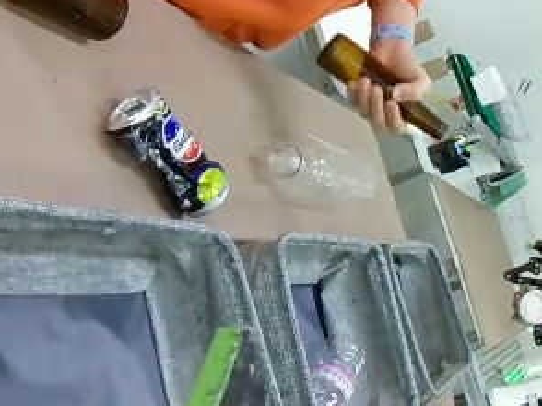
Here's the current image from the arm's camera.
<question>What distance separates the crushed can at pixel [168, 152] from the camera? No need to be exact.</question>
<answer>Roughly 60 centimeters.</answer>
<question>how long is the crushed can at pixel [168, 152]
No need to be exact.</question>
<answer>It's about 13 centimeters long.</answer>
